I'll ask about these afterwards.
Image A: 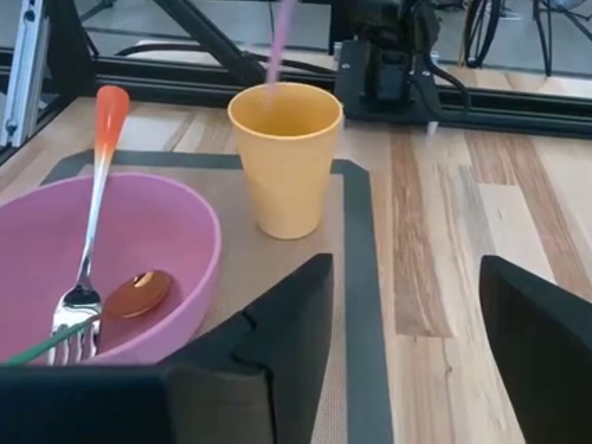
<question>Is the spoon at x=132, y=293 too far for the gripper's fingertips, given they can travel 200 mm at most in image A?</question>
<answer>yes</answer>
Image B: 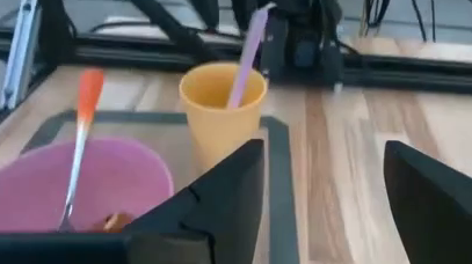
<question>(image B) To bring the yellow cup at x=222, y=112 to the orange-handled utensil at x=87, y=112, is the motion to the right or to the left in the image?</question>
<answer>left</answer>
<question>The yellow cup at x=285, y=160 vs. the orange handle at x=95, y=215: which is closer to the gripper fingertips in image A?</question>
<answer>the yellow cup</answer>
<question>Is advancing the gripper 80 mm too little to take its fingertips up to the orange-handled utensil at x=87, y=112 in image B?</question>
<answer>yes</answer>
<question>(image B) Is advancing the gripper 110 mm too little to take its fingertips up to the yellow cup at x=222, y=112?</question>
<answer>yes</answer>
